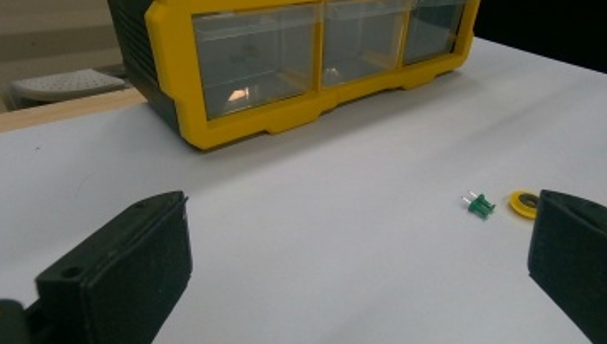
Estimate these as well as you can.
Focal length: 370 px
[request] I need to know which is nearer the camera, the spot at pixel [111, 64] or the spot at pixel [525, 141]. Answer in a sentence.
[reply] Of the spot at pixel [111, 64] and the spot at pixel [525, 141], the shallower in depth is the spot at pixel [525, 141].
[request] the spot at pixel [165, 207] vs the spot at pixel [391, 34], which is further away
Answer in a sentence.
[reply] Between the spot at pixel [165, 207] and the spot at pixel [391, 34], the one lying at greater depth is the spot at pixel [391, 34].
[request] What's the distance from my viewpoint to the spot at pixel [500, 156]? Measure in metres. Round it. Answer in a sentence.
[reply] The camera depth at the spot at pixel [500, 156] is 0.32 m.
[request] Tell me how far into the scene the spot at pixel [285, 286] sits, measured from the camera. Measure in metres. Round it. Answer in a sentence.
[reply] The spot at pixel [285, 286] has a depth from the camera of 0.20 m.
